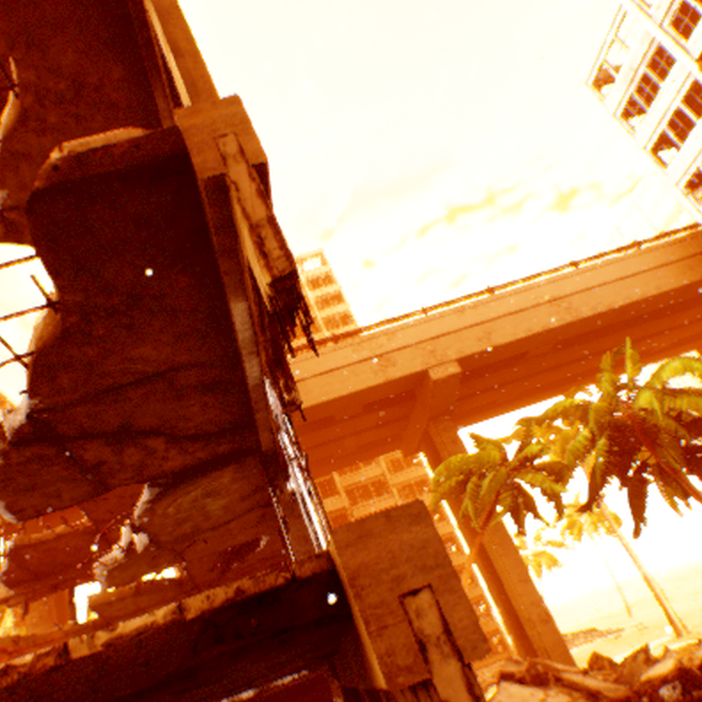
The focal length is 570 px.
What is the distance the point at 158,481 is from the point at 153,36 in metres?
5.35

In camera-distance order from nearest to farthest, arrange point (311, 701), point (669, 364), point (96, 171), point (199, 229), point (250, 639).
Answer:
point (250, 639)
point (96, 171)
point (199, 229)
point (311, 701)
point (669, 364)

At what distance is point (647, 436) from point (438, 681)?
2639 cm

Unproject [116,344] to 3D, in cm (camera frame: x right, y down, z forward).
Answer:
(-214, -5, 496)

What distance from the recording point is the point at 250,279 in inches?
157

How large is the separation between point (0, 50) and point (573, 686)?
1661 cm

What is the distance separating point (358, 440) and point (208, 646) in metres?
33.9

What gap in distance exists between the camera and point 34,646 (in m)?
13.3

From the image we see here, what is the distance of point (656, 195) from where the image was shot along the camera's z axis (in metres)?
79.1

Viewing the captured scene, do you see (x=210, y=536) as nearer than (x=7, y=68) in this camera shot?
No

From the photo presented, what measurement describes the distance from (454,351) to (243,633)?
96.2 feet

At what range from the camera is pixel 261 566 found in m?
14.7

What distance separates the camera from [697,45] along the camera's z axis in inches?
1203

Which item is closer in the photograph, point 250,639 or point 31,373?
point 250,639

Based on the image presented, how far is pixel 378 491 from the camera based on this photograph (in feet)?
180

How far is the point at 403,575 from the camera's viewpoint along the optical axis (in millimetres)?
2398

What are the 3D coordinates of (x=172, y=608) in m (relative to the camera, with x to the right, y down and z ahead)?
(-0.87, 1.25, 2.56)

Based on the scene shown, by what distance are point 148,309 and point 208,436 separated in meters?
2.76

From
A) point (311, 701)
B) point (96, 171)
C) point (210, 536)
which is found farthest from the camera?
point (311, 701)

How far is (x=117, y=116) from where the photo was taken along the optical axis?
6.41 m

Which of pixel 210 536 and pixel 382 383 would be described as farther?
pixel 382 383

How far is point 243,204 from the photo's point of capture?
347cm

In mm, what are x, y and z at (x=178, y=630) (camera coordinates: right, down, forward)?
(-827, 1333, 2511)
